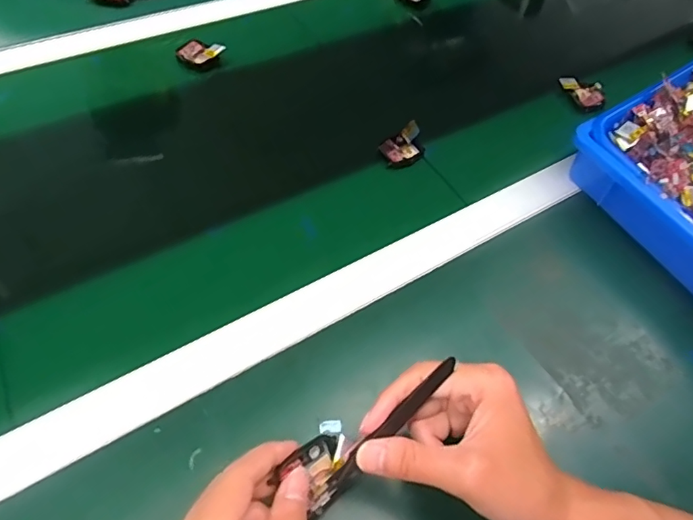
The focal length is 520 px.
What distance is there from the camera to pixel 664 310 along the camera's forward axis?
46.6cm

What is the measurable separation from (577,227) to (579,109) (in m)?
0.195

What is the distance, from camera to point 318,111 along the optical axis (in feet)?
2.645

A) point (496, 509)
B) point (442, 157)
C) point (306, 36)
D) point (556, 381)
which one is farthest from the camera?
point (442, 157)

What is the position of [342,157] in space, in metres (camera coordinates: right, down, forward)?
(-0.006, -0.170, 0.843)

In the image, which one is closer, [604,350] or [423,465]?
[423,465]

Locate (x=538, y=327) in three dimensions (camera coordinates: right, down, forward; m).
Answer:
(0.163, 0.056, 0.436)

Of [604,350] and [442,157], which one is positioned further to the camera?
[442,157]

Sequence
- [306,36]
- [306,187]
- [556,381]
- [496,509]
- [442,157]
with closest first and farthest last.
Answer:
[496,509], [556,381], [306,36], [442,157], [306,187]

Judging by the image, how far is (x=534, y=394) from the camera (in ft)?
1.340

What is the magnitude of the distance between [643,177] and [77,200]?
3.067ft

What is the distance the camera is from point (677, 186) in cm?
43.9

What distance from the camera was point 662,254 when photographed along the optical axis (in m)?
0.470

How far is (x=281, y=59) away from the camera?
766mm

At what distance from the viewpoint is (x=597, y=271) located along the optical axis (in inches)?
18.76

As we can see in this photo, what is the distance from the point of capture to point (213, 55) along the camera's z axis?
59.5cm

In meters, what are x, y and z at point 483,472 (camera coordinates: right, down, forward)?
(0.077, 0.117, 0.295)

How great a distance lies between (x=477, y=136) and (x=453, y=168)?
0.068 meters

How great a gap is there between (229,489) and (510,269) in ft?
0.953

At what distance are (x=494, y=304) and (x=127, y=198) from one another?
84.0cm

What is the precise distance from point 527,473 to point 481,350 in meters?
0.134

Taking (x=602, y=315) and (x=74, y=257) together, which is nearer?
(x=602, y=315)

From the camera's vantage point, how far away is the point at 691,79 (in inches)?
20.32
